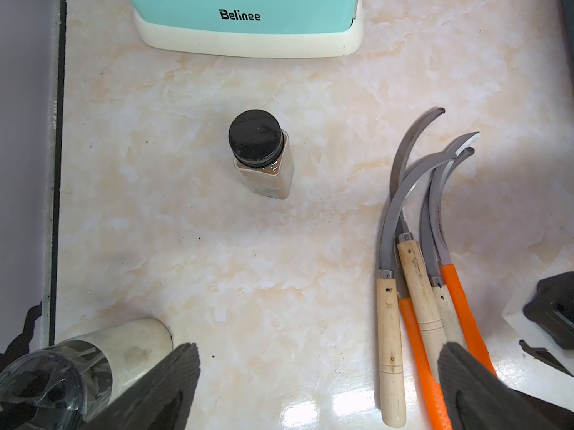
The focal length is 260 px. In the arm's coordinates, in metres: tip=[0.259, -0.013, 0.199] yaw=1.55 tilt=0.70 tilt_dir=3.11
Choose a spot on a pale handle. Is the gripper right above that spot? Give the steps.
Pale handle: pixel (388, 312)
Spot straight below the gripper: (314, 305)
Error right in the picture: about 0.074 m
Error up in the picture: about -0.004 m
Picture right, in the arm's axes = (cos(yaw), sin(yaw)) = (cos(1.55), sin(1.55)) = (0.021, 1.000)
Picture up, in the arm's axes = (-sin(yaw), cos(yaw)) = (-1.000, 0.021)
Move = error right * picture right + error up * picture up = 0.074 * (0.021, 1.000) + (-0.004) * (-1.000, 0.021) = (0.006, 0.074) m
New position = tip + move = (0.259, -0.013) + (0.006, 0.074) = (0.265, 0.061) m
Length of the move = sqrt(0.006^2 + 0.074^2) = 0.074 m
Lined up (within 0.02 m)? 0.074 >= 0.02, so no
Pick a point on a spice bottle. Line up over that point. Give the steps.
Spice bottle: pixel (257, 137)
Spot straight below the gripper: (314, 305)
Error right in the picture: about -0.045 m
Error up in the picture: about 0.127 m
Picture right, in the arm's axes = (cos(yaw), sin(yaw)) = (cos(1.55), sin(1.55)) = (0.021, 1.000)
Picture up, in the arm's axes = (-sin(yaw), cos(yaw)) = (-1.000, 0.021)
Move = error right * picture right + error up * picture up = -0.045 * (0.021, 1.000) + 0.127 * (-1.000, 0.021) = (-0.128, -0.042) m
New position = tip + move = (0.259, -0.013) + (-0.128, -0.042) = (0.131, -0.055) m
Length of the move = sqrt((-0.128)^2 + (-0.042)^2) = 0.135 m
Lined up already (within 0.02 m)? 0.135 >= 0.02, so no
